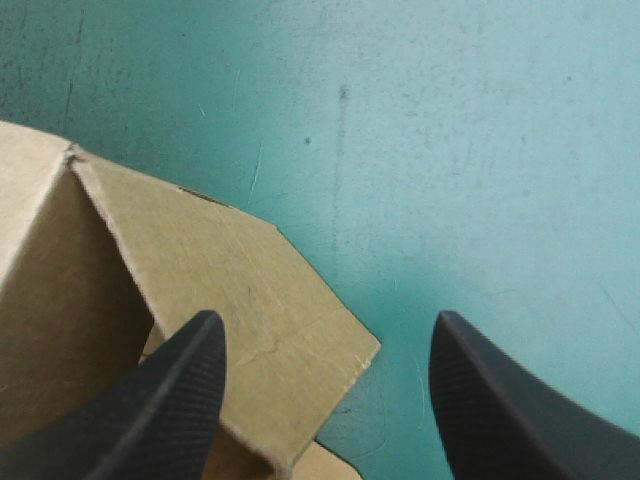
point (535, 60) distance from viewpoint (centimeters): 29.8
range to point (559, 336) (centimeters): 28.0
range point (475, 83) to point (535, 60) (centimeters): 3.6
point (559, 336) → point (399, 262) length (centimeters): 9.7
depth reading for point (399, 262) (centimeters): 29.9
